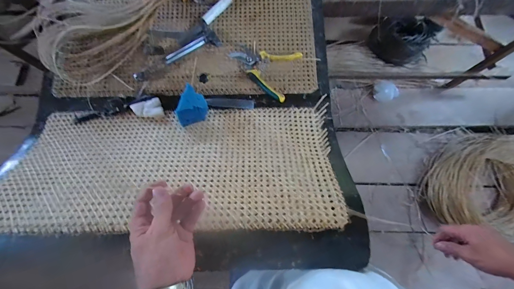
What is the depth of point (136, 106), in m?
0.57
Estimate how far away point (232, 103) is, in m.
0.59
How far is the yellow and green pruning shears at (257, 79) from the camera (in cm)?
60.0
